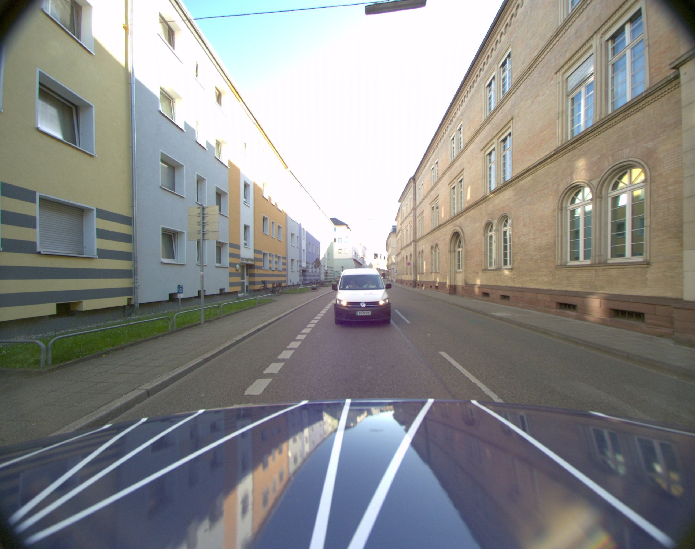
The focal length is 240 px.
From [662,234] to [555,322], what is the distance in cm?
356

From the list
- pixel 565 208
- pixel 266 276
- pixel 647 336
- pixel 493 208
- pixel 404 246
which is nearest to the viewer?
pixel 647 336

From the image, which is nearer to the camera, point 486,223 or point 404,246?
point 486,223

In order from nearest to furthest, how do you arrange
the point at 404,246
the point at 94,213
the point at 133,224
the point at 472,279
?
the point at 94,213
the point at 133,224
the point at 472,279
the point at 404,246

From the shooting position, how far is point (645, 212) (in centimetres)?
602

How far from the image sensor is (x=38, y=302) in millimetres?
5452

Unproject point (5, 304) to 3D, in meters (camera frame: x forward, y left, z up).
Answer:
(4.93, 6.93, -0.54)

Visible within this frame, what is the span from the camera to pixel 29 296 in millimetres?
5324

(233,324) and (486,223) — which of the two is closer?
(233,324)

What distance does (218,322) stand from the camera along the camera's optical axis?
8195mm

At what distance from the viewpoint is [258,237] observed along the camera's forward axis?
684 inches

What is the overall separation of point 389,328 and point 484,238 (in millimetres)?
9885

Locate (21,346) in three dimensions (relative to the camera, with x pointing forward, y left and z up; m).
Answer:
(5.10, 6.85, -1.45)

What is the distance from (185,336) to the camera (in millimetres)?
6465

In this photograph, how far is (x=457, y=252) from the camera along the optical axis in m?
19.1

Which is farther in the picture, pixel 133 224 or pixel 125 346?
pixel 133 224

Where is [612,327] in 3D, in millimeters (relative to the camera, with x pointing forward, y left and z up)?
(6731, -7260, -1397)

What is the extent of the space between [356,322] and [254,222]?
12788mm

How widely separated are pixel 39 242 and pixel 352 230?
69.7 meters

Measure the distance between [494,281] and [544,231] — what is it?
4.04 meters

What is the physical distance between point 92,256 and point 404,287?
99.1 feet

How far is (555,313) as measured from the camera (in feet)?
28.6

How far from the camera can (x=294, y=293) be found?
19604mm
